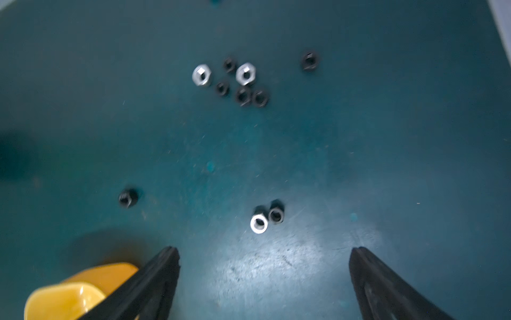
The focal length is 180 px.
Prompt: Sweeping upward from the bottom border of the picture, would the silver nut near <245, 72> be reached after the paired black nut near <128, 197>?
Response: yes

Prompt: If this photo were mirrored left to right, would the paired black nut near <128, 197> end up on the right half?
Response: yes

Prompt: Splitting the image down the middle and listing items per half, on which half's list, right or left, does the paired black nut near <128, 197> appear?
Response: left

